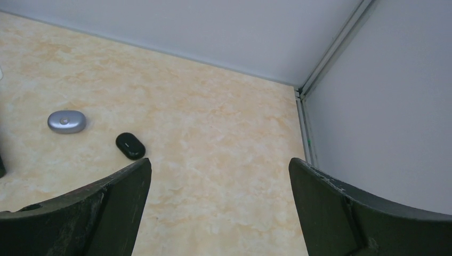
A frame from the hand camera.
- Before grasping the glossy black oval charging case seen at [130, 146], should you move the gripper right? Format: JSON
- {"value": false}
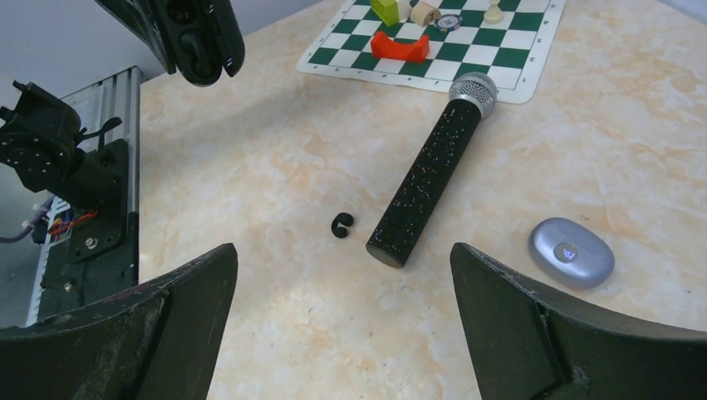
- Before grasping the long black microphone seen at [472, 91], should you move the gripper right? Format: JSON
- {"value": true}
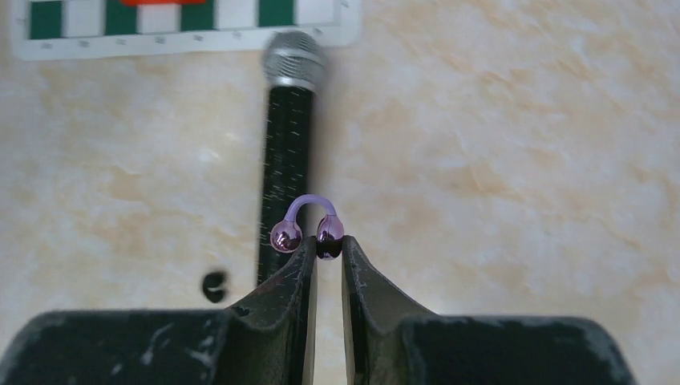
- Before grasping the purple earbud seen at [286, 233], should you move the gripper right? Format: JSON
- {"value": false}
